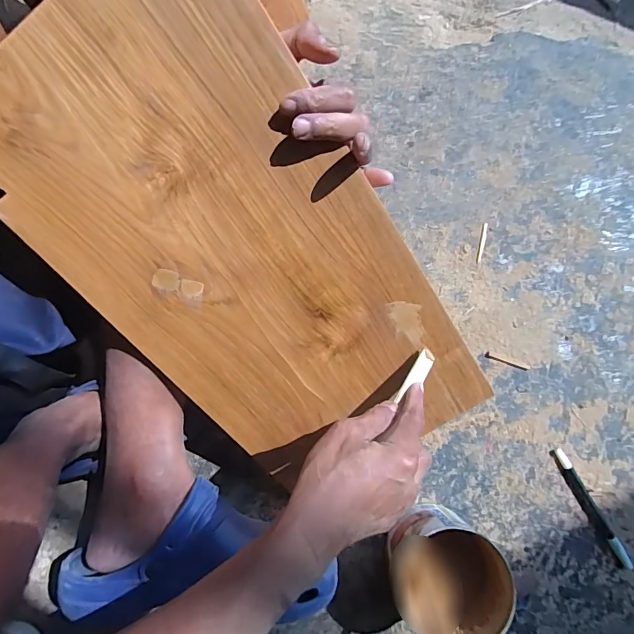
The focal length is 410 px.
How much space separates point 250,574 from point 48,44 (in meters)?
0.384

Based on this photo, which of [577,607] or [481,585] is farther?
[577,607]

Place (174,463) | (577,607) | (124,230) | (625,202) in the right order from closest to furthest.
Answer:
(124,230), (174,463), (577,607), (625,202)

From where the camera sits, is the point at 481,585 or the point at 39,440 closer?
the point at 39,440

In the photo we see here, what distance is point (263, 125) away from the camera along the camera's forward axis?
31.0cm

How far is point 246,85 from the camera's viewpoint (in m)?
0.297

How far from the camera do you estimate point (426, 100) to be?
0.604m

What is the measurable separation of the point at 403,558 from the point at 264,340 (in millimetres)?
281

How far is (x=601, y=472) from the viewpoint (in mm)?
490

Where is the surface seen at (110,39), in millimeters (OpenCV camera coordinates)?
(-143, -192, 282)

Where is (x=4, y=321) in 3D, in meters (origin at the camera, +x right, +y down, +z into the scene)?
(-0.291, 0.005, 0.379)

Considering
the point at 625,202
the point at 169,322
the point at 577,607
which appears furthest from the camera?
the point at 625,202

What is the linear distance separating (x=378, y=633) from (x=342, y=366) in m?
0.319

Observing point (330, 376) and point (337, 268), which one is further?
point (330, 376)

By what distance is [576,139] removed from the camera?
586 mm

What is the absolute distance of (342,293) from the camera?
373mm

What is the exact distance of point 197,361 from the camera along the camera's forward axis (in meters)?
0.393

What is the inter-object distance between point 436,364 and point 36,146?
390 millimetres

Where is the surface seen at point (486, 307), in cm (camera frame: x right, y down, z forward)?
(22.6, -1.3, 54.1)

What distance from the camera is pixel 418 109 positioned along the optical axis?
1.978ft

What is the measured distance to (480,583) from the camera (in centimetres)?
40.6

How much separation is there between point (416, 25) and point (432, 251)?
0.385 m

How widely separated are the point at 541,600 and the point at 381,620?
0.185 meters
